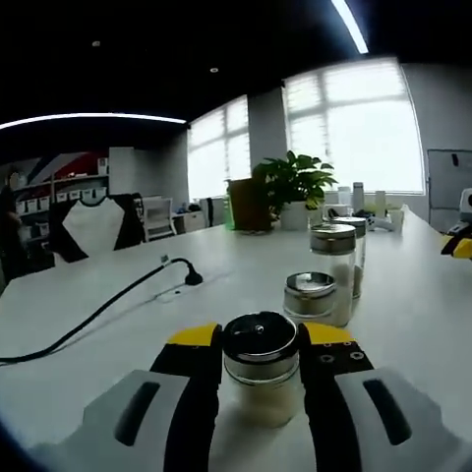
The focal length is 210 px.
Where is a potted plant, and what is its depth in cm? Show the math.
Position in the image: (287, 185)
Endpoints: (258, 165), (318, 205)
Span in the image = √((318 − 258)² + (205 − 165)²) = 72 px
Physical span ≈ 33.4 cm
Distance from the camera = focal length × physical span / span in the image = 210 × 33.4 / 72 = 97.4 cm
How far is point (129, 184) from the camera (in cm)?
409.0
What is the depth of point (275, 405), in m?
0.104
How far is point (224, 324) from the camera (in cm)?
25.6
